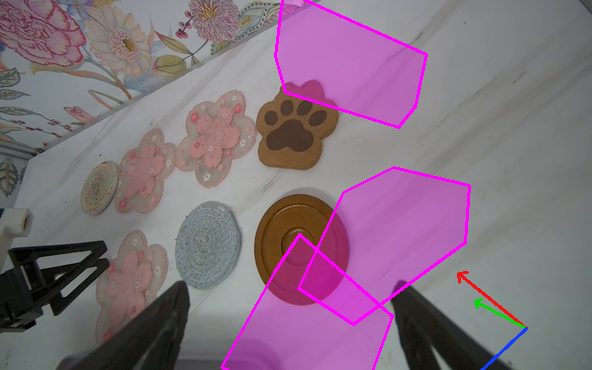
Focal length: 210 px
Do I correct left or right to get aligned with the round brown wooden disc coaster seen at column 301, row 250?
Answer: Right
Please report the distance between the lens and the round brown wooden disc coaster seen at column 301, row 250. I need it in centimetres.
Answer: 23.1 cm
